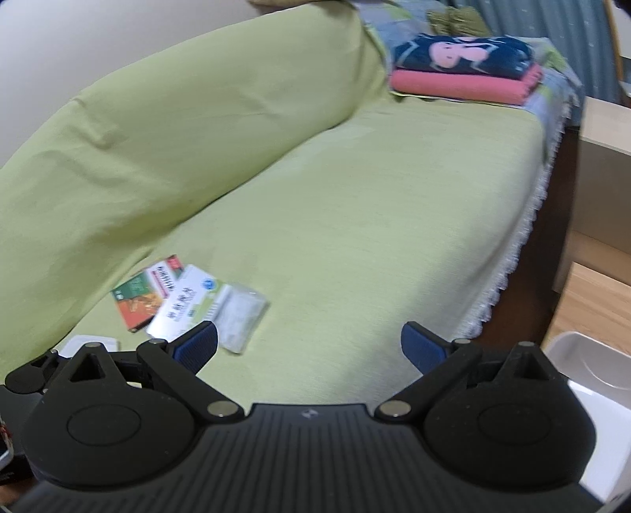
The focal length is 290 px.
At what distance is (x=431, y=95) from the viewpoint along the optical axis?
0.855 metres

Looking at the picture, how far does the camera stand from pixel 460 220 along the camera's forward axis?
409mm

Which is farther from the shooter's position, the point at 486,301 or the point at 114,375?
the point at 486,301

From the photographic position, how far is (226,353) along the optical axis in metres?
0.370

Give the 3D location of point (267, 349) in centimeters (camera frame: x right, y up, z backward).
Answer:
(-5.3, -11.7, -35.5)

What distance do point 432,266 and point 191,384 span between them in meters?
0.364

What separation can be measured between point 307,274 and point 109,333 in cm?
42.9

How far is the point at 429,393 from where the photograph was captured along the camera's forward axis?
0.062m

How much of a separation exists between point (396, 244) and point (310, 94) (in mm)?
656

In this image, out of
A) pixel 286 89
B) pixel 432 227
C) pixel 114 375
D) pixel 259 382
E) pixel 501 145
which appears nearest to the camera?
pixel 114 375

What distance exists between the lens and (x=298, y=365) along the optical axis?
32.5 centimetres

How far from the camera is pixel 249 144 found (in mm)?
767

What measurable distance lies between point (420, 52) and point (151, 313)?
1.101 meters

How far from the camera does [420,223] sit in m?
0.420

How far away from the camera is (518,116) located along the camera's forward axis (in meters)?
0.618

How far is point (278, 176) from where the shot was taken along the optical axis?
740 millimetres

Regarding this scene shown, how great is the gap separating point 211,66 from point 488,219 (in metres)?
0.746

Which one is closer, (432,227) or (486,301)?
(432,227)

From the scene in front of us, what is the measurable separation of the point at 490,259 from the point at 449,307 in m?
0.158

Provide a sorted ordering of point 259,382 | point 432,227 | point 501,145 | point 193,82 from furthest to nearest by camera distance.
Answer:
1. point 193,82
2. point 501,145
3. point 432,227
4. point 259,382

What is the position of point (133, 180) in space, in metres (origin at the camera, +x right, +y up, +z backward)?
(-0.439, 0.186, -0.629)

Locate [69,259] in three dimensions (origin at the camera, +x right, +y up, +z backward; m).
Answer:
(-0.591, -0.010, -0.550)

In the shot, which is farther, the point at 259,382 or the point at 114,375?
the point at 259,382
